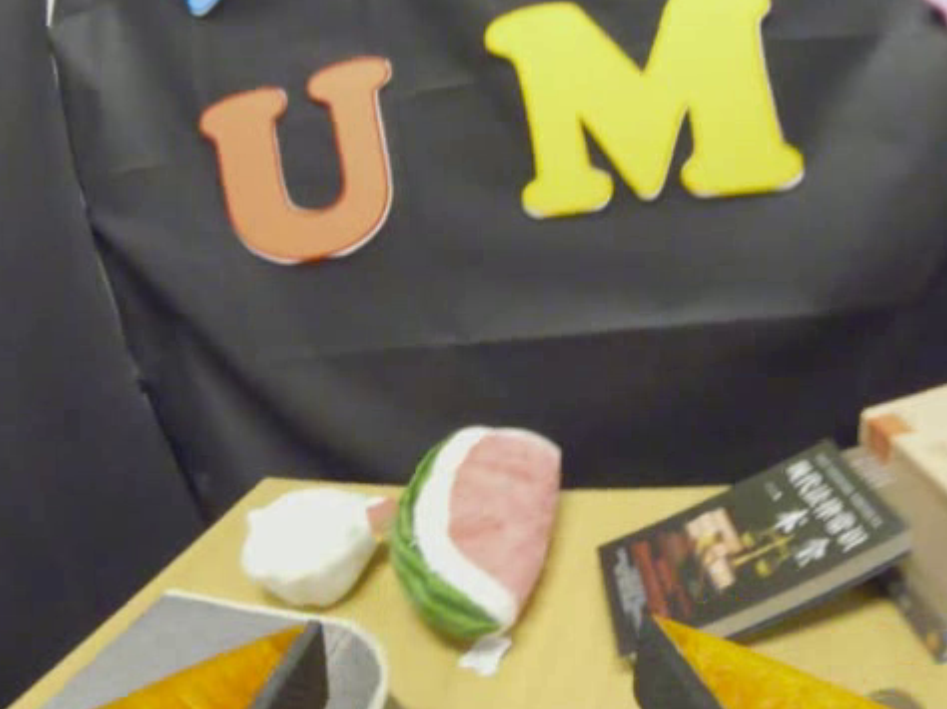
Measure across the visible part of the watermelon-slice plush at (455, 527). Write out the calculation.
Real size ≈ 15.0 cm
Endpoints: (395, 514), (546, 547)
Size in the image = √((546 - 395)² + (547 - 514)²) = 155 px
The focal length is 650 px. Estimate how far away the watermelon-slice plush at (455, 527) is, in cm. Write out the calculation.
Distance from the camera = focal length × real size / size in the image = 650 × 15.0 / 155 = 62.9 cm
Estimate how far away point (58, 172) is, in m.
0.933
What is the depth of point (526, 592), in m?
0.565
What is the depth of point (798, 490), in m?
0.541
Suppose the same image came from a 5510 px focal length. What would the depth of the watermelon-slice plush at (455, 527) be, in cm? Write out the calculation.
Distance from the camera = focal length × real size / size in the image = 5510 × 15.0 / 155 = 533.2 cm
